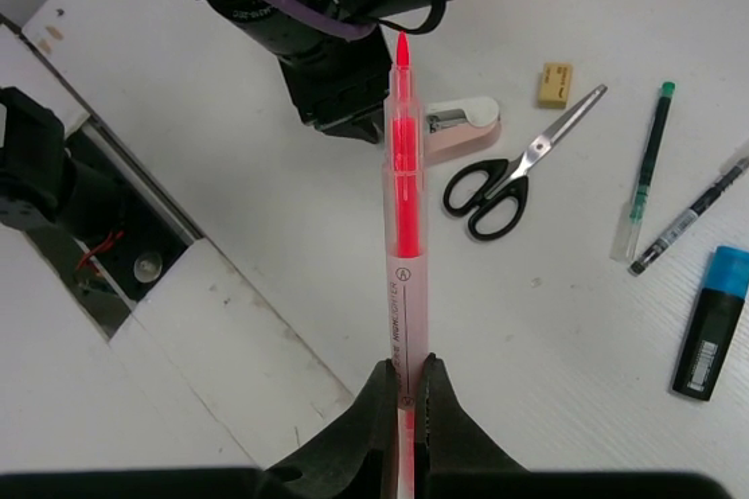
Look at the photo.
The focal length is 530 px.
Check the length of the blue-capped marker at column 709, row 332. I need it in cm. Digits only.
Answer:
10.3
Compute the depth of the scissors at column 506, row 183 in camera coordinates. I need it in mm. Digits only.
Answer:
415
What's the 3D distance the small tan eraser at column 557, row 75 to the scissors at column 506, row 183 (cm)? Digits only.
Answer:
9.4
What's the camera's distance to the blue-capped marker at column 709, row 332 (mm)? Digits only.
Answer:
349
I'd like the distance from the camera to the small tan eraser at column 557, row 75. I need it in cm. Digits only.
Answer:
41.4
